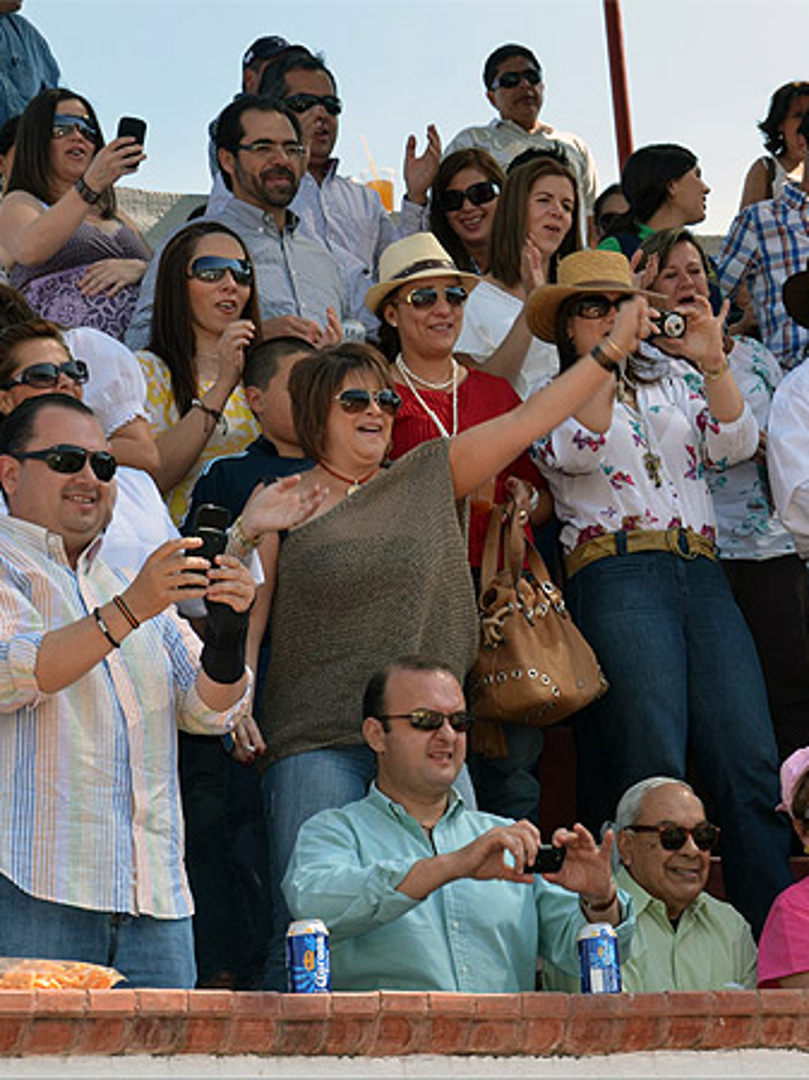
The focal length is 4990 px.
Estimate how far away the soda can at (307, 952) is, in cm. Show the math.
Edge pixels: (307, 919), (310, 994)
True size ≈ 15.1 cm
Size in pixels = √((310 − 307)² + (994 − 919)²) = 75 px
Distance = focal length × true size ÷ size in pixels = 4990 × 15.1 ÷ 75 = 1004.7 cm
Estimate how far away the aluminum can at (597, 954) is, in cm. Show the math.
Edge pixels: (595, 923), (602, 994)
True size ≈ 15.4 cm
Size in pixels = √((602 − 595)² + (994 − 923)²) = 71 px
Distance = focal length × true size ÷ size in pixels = 4990 × 15.4 ÷ 71 = 1082.3 cm
